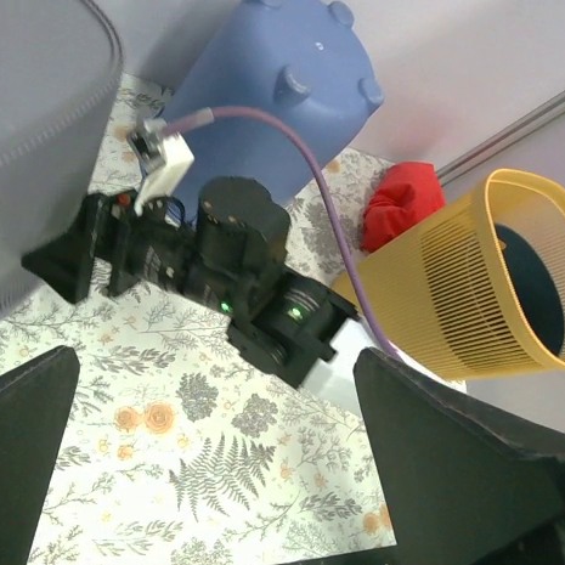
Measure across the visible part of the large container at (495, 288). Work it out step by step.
Actual span ≈ 22.9 cm
Edge pixels: (478, 186), (494, 376)
Apparent span = √((494 - 478)² + (376 - 186)²) = 191 px
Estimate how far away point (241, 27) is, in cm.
48.7
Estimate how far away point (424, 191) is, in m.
0.841
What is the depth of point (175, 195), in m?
0.655
